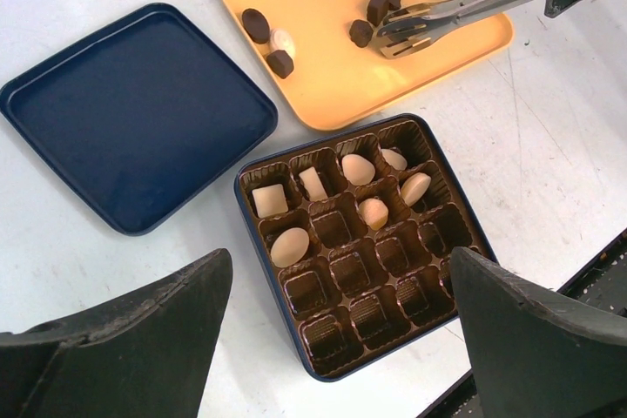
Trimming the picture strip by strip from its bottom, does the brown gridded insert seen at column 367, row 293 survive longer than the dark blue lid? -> No.
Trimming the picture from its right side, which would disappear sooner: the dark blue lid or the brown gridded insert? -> The brown gridded insert.
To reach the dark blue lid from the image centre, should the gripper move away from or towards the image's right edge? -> Away from.
